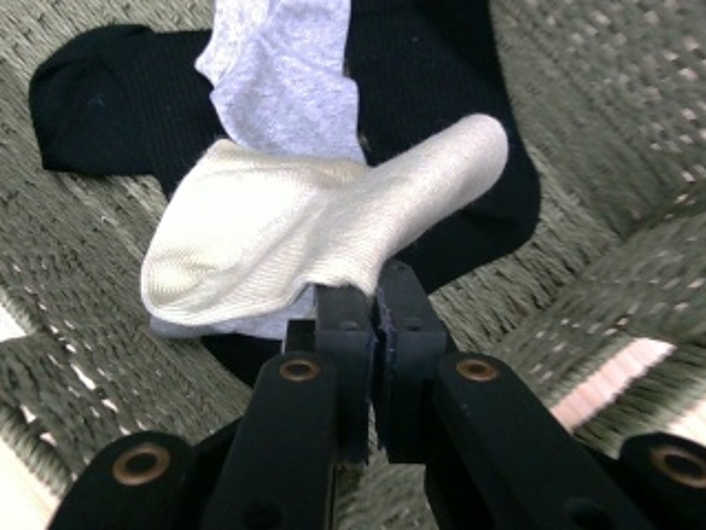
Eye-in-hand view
<question>depth from camera for the black sock at pixel 104,100
A rough figure will do. Reply in plain English.</question>
<answer>I'd estimate 23 cm.</answer>
